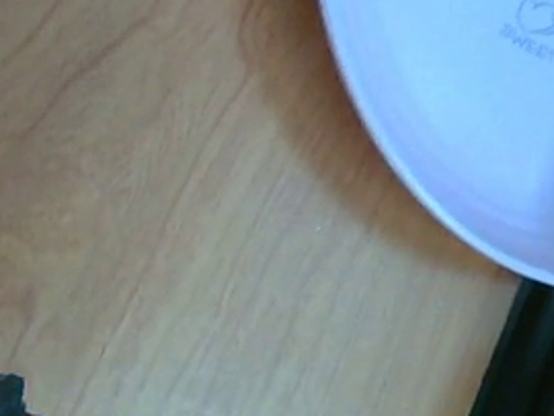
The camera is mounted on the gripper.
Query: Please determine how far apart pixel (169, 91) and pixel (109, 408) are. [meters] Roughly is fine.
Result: 0.08 meters or so.
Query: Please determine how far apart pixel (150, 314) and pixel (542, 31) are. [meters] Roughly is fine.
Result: 0.15 meters or so.
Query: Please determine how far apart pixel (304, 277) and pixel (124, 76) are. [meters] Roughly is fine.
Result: 0.07 meters or so.
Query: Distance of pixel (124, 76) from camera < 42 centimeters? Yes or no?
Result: Yes.
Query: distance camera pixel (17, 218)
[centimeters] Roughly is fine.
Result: Depth: 20 centimeters.
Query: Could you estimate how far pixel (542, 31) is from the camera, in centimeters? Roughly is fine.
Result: Close to 25 centimeters.
